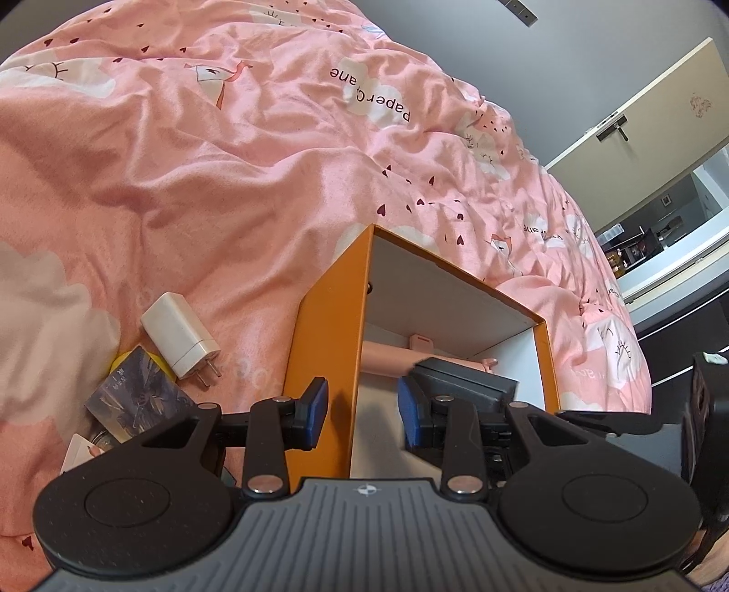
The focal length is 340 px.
Of the surface at (282, 56) and the orange box at (324, 328), the one in front from the camera's view is the orange box at (324, 328).
Taking depth into account, the bed at (182, 160) and the orange box at (324, 328) are 182mm apart.
From where the picture was taken, the surface at (215, 368) is about 228mm away.
From the look of it, the surface at (189, 522) is 45mm from the camera.
